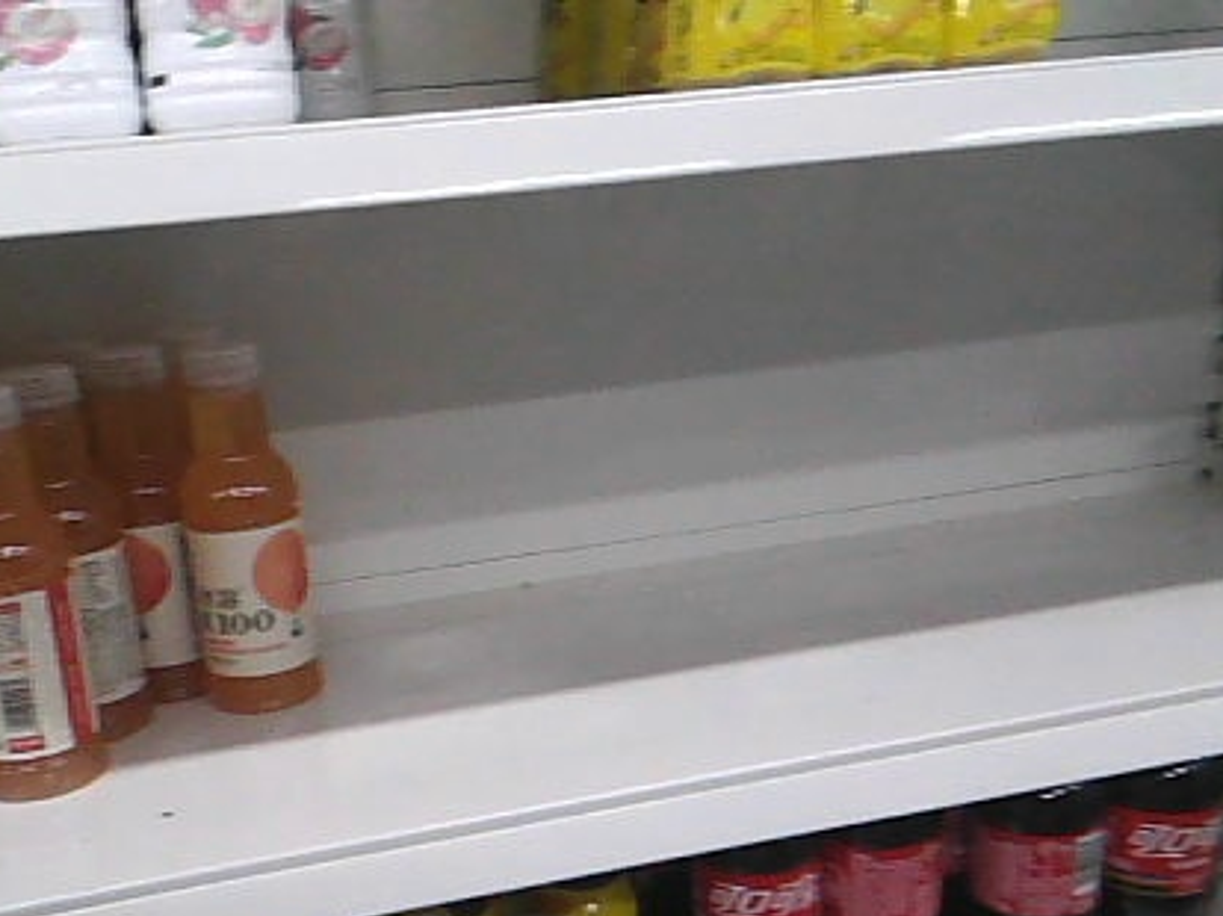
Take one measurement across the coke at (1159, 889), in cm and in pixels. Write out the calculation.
Physical span ≈ 6.7 cm
Opposite edges: (1106, 882), (1211, 896)
Span in pixels = √((1211 - 1106)² + (896 - 882)²) = 106 px
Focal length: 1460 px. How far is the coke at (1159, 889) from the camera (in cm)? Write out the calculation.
Depth = focal length · physical span / span in pixels = 1460 · 6.7 / 106 = 92.3 cm
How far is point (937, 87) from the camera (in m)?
0.586
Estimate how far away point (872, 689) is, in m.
0.767
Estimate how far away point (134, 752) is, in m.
0.762
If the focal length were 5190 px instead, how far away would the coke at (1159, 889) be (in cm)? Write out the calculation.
Depth = focal length · physical span / span in pixels = 5190 · 6.7 / 106 = 328.0 cm
